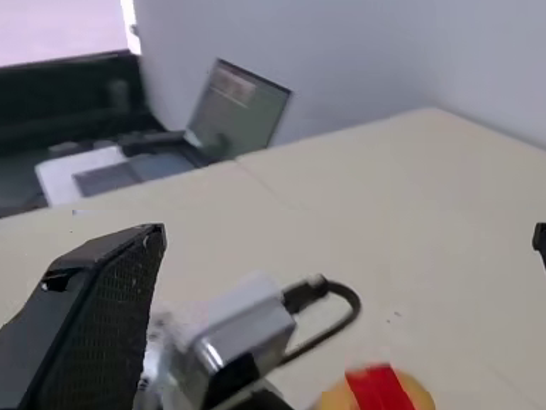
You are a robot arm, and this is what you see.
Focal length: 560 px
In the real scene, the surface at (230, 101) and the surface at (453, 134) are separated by 16.0 in, point to point.
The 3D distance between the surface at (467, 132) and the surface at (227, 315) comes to 26.4 in.
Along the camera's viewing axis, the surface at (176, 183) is 29.4 in out.
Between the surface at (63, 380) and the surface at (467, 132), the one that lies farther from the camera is the surface at (467, 132).
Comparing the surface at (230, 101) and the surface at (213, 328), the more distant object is the surface at (230, 101).
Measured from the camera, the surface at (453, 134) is 32.1 in away.
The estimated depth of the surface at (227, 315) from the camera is 9.5 in.
